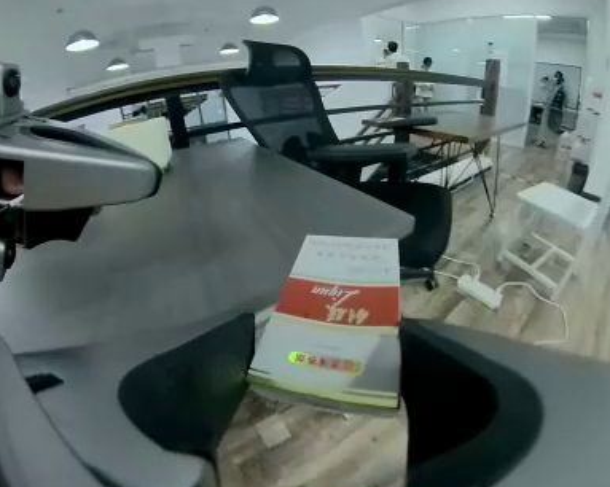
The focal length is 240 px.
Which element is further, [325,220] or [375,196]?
[375,196]

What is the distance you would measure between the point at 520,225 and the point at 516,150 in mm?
2530

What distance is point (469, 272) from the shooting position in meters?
1.123

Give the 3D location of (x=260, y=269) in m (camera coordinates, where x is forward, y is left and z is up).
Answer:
(0.239, 0.044, -0.026)

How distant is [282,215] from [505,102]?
4498 mm

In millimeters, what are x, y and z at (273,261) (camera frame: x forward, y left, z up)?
(247, 32, -19)

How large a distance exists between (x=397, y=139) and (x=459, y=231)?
914mm

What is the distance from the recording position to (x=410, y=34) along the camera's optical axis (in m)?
3.216

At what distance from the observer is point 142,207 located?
1.220 ft

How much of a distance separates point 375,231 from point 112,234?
361 mm

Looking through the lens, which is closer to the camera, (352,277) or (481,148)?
(352,277)

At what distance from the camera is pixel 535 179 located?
6.259 ft

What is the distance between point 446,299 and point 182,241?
112.0 cm

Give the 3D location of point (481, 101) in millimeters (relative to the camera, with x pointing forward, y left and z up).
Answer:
(1781, -1779, 1382)

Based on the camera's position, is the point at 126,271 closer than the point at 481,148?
Yes

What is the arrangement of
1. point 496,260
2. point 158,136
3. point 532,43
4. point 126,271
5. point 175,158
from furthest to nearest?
1. point 532,43
2. point 496,260
3. point 175,158
4. point 158,136
5. point 126,271

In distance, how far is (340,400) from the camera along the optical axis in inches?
3.03

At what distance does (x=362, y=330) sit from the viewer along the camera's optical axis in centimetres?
9.6

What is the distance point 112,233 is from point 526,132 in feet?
15.671

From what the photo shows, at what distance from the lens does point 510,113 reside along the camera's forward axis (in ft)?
8.807

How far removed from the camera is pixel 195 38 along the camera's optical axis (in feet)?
12.690

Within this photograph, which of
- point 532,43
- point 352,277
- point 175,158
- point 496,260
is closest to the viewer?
point 352,277

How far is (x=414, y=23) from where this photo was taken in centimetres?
308.5
